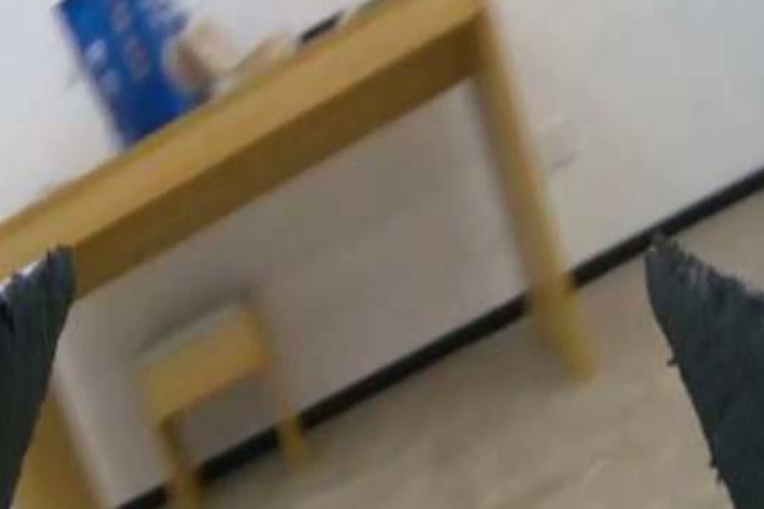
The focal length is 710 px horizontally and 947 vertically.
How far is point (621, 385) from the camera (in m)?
1.45
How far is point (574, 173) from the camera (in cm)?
188.7
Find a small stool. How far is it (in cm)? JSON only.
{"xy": [216, 351], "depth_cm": 185.8}
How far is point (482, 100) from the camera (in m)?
1.65
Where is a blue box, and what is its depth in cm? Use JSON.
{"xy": [125, 18], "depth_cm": 150.4}
